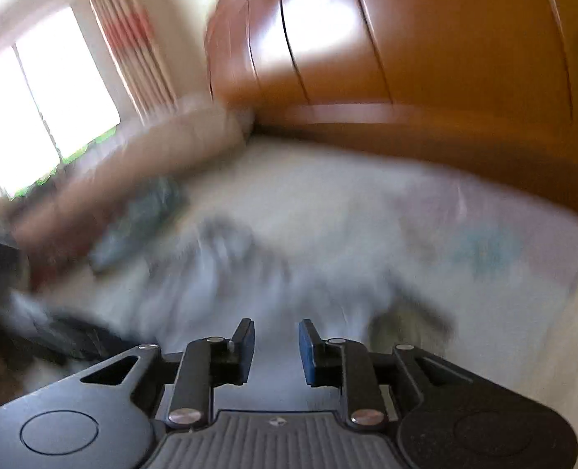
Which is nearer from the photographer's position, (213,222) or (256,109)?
(213,222)

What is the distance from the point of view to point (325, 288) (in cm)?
23.1

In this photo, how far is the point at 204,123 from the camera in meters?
0.821

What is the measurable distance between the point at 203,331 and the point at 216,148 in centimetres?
68.2

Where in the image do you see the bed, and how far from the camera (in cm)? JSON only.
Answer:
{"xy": [371, 187], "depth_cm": 36.6}

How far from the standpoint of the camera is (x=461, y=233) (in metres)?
0.231

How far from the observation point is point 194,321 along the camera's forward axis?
25.7cm

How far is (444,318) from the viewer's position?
0.170 metres

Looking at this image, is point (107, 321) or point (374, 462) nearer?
point (374, 462)

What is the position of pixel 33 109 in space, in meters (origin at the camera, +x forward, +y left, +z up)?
(1.822, 2.207, 1.151)

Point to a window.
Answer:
[39, 112]

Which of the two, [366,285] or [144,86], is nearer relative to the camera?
[366,285]

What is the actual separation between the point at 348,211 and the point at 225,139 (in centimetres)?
60.5

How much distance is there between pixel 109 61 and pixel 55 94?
0.595 metres

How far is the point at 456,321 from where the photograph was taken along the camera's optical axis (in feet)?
0.542

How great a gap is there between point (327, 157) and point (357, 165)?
9.8 cm

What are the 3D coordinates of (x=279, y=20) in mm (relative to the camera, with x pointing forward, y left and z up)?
(527, 17, 446)

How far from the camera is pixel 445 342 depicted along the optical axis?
6.15 inches

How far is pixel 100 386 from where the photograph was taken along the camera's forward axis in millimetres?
55

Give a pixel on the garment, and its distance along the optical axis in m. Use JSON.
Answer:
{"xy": [247, 261], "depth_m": 0.287}
